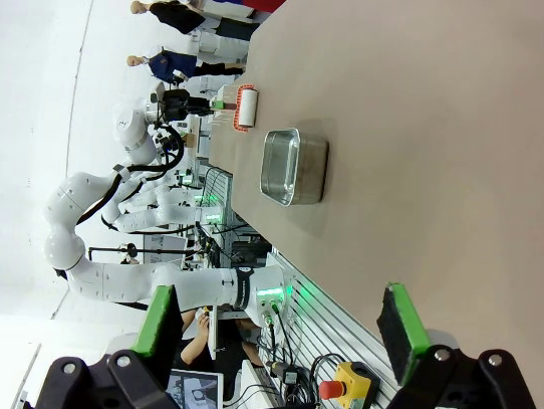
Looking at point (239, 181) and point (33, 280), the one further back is point (33, 280).
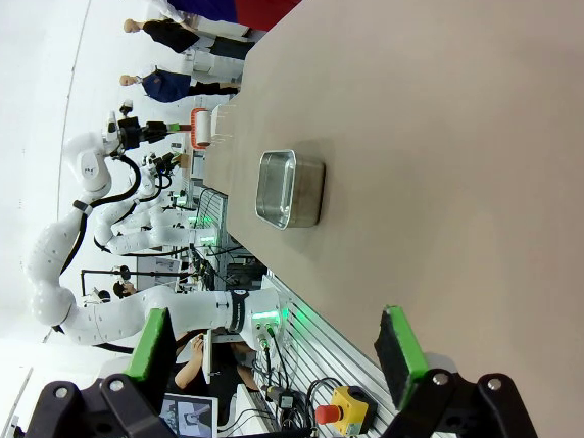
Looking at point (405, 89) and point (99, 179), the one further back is point (99, 179).
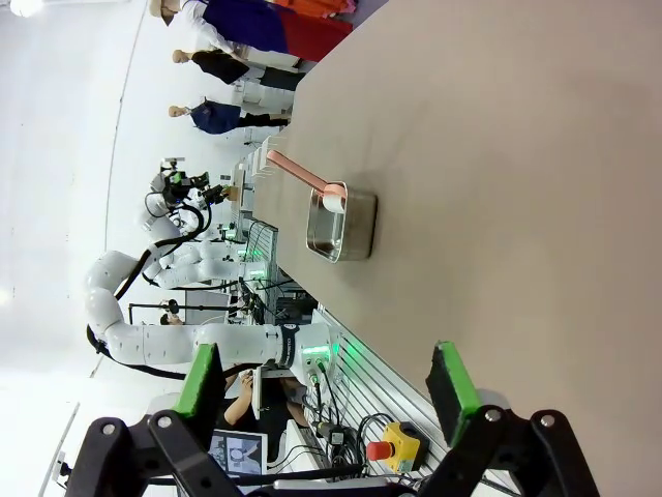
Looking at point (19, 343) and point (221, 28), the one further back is point (19, 343).
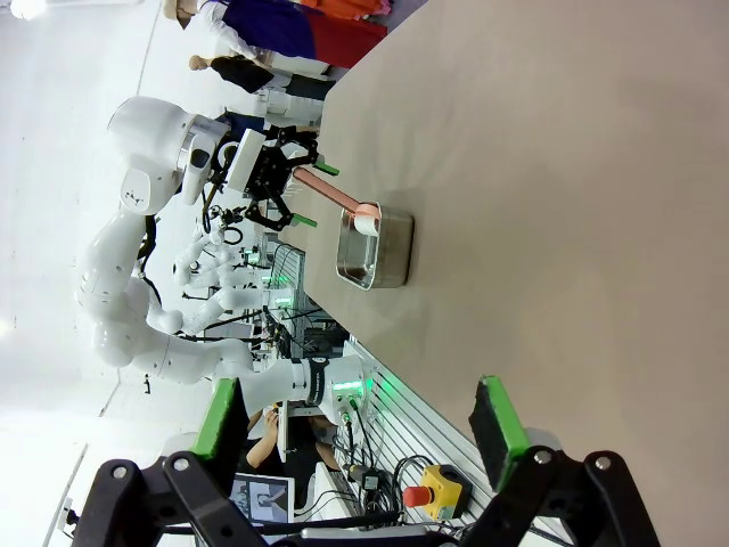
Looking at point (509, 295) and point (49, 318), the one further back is point (49, 318).
